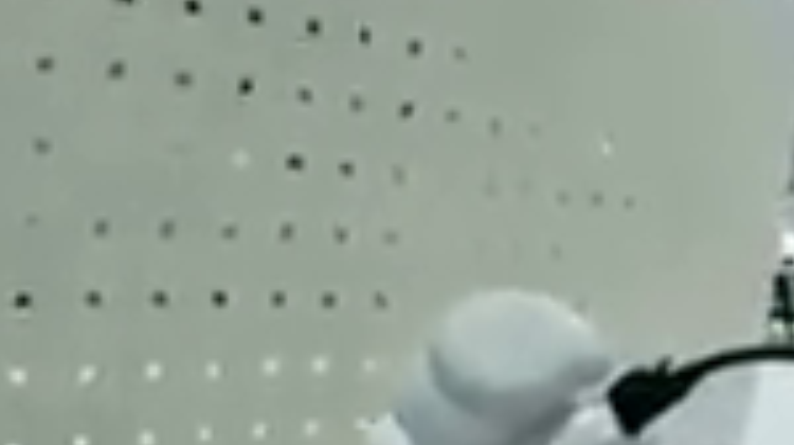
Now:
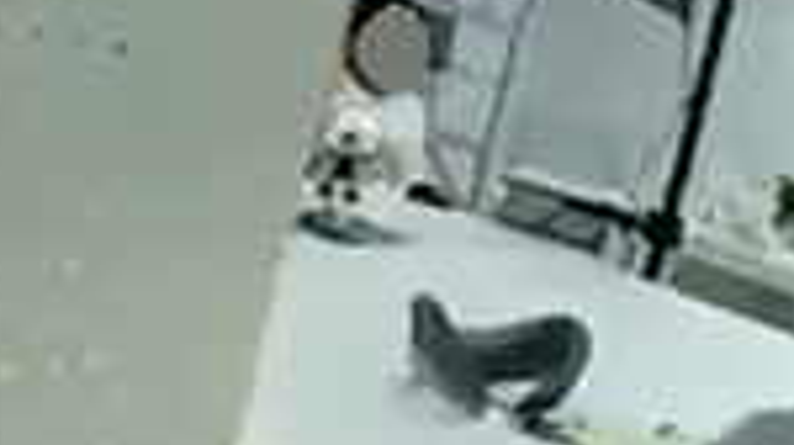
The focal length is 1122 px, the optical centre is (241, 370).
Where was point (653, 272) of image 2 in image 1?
out of view
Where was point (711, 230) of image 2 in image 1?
out of view
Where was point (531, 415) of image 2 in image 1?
out of view
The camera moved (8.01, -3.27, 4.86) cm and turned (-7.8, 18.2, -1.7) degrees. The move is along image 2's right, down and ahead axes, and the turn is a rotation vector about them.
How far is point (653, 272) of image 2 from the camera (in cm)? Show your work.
Same point in image 1: out of view, so can't triangulate
Depth ≈ 220.5 cm
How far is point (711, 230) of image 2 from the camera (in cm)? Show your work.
Same point in image 1: out of view, so can't triangulate
Depth ≈ 343.0 cm
